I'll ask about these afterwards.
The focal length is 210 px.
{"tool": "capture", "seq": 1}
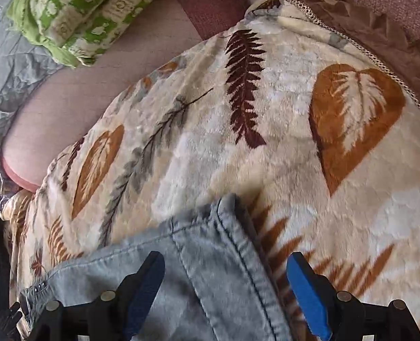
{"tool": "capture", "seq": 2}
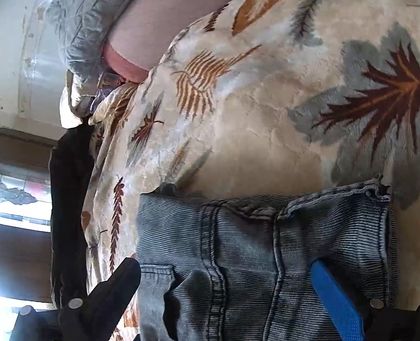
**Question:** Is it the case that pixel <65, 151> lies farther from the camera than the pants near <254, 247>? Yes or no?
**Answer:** yes

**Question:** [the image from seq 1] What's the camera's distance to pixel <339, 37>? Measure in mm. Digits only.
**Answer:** 208

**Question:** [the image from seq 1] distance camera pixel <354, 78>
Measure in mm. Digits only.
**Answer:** 174

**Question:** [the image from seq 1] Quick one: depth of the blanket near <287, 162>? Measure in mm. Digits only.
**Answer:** 174

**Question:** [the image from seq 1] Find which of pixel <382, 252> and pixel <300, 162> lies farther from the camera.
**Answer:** pixel <300, 162>

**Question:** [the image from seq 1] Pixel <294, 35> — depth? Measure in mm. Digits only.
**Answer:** 234

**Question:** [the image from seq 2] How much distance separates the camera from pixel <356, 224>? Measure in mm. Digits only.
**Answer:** 82

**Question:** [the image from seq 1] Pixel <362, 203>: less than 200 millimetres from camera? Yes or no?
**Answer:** yes

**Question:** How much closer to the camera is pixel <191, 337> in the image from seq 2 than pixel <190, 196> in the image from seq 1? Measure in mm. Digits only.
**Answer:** 88

